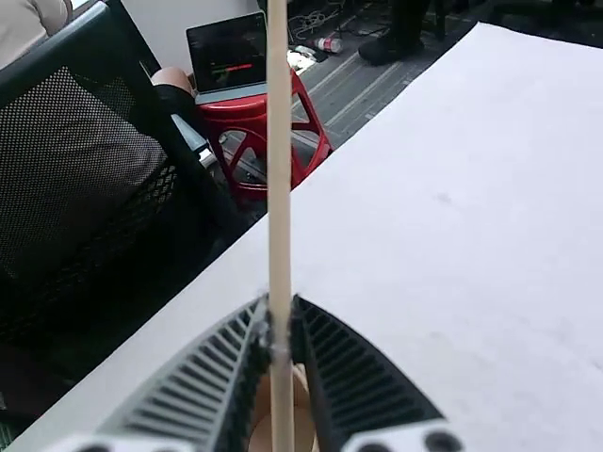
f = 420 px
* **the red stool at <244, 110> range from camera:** 1.28 m
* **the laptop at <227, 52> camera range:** 1.35 m
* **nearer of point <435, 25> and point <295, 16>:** point <435, 25>
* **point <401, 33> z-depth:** 2.07 m
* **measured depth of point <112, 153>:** 0.66 m
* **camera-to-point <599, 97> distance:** 0.50 m
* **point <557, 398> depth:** 0.33 m
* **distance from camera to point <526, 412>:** 0.33 m
